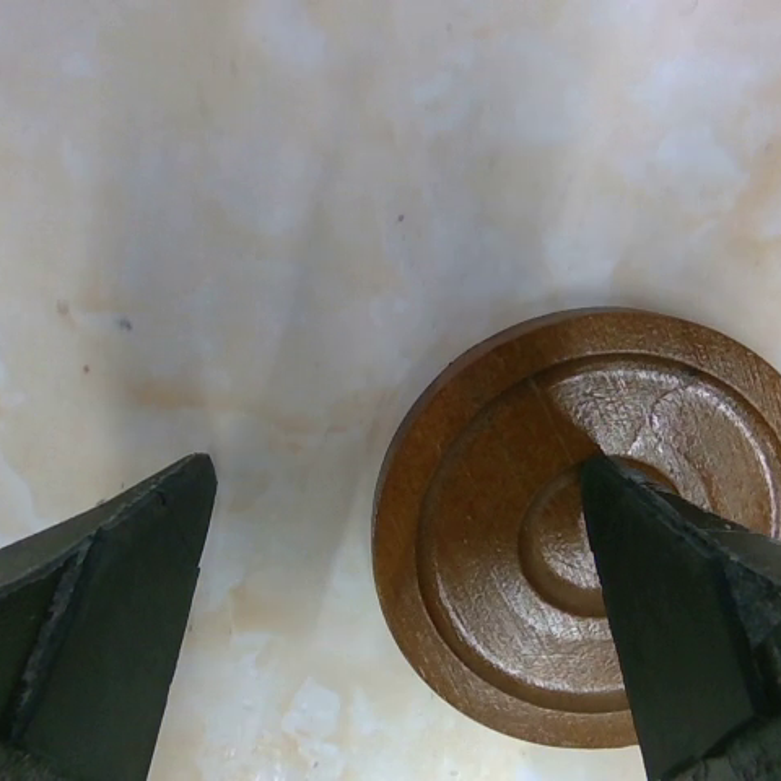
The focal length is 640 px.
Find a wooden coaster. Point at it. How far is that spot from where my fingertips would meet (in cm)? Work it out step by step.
Where the fingertips would meet: at (397, 473), depth ≈ 14.9 cm
Wooden coaster: at (485, 565), depth ≈ 14.7 cm
Forward = object depth - fingertip depth = 14.7 - 14.9 = -0.2 cm
Right of the fingertips ≈ 2.0 cm
Down from the fingertips ≈ 2.1 cm
Straight-line distance = √(forward² + right² + down²) = √((-0.2)² + 2.0² + 2.1²) = 2.9 cm
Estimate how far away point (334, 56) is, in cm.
13.5
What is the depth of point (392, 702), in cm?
16.7
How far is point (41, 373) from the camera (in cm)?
14.8
